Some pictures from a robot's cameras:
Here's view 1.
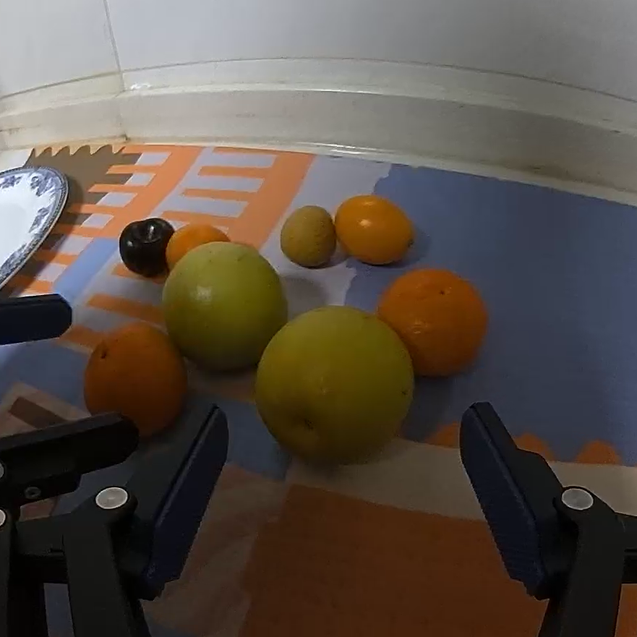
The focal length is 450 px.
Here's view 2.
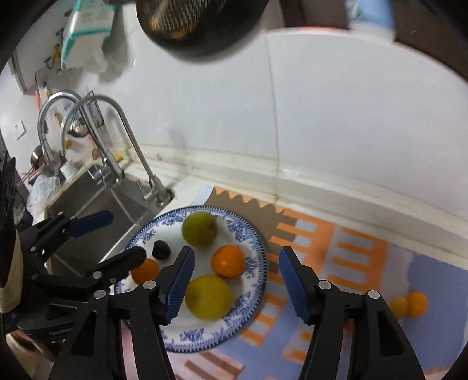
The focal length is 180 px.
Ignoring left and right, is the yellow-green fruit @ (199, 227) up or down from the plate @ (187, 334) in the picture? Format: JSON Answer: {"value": "up"}
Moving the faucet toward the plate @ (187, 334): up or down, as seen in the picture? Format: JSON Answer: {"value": "down"}
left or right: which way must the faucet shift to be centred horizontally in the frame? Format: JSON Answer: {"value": "right"}
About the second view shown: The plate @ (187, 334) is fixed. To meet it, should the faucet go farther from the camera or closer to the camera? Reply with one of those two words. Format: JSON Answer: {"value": "closer"}
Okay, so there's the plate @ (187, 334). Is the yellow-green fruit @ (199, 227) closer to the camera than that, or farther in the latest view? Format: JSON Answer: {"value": "farther"}
